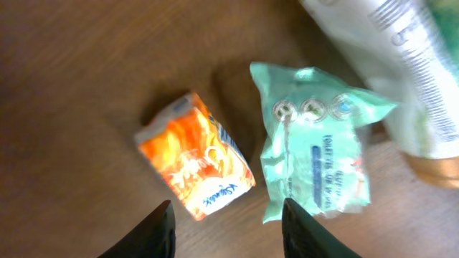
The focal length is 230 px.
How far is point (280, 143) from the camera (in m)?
0.142
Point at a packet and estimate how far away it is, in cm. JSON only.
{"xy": [187, 146], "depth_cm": 14.1}
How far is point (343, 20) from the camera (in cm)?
11.3
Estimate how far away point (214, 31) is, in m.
0.143
